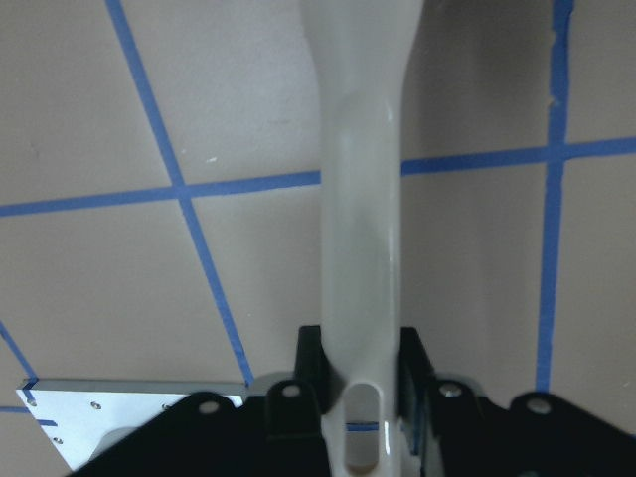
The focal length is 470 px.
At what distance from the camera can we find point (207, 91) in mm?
283

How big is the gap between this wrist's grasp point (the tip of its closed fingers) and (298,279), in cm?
18.9

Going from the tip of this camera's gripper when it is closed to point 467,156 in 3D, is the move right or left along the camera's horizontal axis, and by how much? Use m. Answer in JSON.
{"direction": "right", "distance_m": 0.072}

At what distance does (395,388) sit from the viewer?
0.452 ft

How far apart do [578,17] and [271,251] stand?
23.0 cm

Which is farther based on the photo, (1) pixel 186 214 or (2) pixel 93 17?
(1) pixel 186 214

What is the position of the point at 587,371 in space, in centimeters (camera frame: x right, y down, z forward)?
(19.2, 9.8, 33.9)

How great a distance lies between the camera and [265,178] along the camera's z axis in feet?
1.006

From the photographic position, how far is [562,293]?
1.016ft

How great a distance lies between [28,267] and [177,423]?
370 mm

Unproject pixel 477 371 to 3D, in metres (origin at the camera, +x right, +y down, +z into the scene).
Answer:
(0.117, 0.104, 0.359)

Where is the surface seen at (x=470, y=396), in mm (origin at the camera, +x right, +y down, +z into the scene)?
(33, 37, 107)

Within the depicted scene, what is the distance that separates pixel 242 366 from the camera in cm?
40.5

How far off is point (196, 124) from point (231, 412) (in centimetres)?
23.2

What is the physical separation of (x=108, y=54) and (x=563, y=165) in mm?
278

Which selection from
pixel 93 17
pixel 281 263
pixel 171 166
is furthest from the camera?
pixel 281 263

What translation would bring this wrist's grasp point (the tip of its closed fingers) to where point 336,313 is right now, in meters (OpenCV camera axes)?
(-0.008, -0.016, -0.022)

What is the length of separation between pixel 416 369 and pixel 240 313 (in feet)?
0.884

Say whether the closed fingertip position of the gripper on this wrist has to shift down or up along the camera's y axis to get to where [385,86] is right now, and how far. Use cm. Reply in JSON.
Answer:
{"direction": "up", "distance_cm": 8.1}

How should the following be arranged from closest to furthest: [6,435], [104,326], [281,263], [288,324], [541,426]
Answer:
[541,426] < [281,263] < [288,324] < [104,326] < [6,435]

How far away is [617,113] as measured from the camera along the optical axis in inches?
9.73

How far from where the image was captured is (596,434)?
0.092 m

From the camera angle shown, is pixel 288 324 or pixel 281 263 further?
pixel 288 324

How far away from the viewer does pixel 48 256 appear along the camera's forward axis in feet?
1.251

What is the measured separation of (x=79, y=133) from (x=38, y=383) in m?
0.296

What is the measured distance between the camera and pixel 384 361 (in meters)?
0.137
